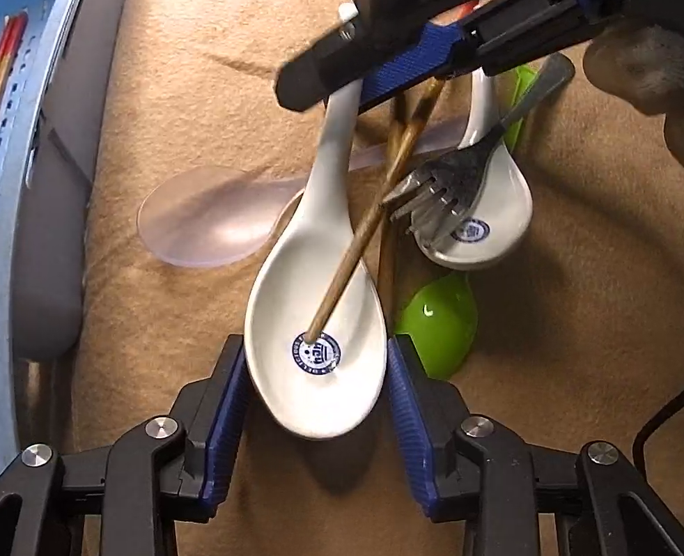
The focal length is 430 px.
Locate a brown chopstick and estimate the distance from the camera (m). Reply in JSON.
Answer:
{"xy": [347, 260], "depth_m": 0.127}

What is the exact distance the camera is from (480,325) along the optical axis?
0.473 feet

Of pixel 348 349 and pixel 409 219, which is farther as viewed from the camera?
pixel 409 219

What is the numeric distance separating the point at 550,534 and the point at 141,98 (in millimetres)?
233

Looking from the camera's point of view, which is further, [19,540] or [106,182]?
[106,182]

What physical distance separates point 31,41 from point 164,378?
0.24 metres

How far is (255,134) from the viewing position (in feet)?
0.51

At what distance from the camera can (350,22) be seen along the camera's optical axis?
0.11 m

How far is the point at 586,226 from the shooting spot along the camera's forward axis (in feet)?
0.54

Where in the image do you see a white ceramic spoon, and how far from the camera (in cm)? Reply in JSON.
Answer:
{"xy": [320, 365], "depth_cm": 11.9}

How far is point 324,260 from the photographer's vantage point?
130mm

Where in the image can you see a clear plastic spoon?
(216, 218)

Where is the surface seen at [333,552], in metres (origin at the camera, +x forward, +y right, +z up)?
(0.113, -0.001, -0.085)

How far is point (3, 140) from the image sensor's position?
0.17 meters

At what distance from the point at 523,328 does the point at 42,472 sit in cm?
15.0

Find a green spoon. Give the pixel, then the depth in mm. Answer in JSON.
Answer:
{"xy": [434, 322], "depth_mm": 135}

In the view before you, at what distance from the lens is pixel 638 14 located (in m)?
0.07

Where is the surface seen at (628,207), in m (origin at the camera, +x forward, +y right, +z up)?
(0.173, 0.140, 0.030)

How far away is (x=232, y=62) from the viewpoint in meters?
0.17

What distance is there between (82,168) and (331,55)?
10.3cm

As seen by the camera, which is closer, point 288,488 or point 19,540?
point 19,540
